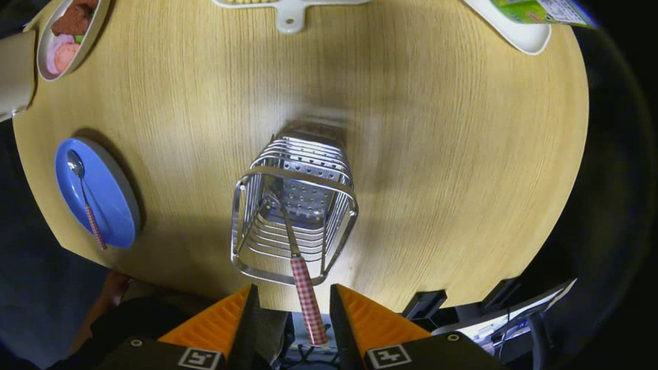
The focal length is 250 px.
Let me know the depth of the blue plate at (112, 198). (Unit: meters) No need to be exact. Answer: In this image, the depth of the blue plate at (112, 198) is roughly 0.26 m.
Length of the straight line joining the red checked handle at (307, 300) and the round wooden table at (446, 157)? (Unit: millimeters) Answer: As the crow flies, the red checked handle at (307, 300) to the round wooden table at (446, 157) is 194 mm.
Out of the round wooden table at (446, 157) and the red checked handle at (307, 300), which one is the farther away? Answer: Looking at the round wooden table at (446, 157) and the red checked handle at (307, 300), the one further back is the round wooden table.
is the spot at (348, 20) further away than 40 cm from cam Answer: No
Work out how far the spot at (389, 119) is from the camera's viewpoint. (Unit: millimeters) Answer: Looking through the camera, the spot at (389, 119) is about 210 mm away.
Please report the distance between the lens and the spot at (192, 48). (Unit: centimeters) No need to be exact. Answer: The distance between the lens and the spot at (192, 48) is 17 cm.
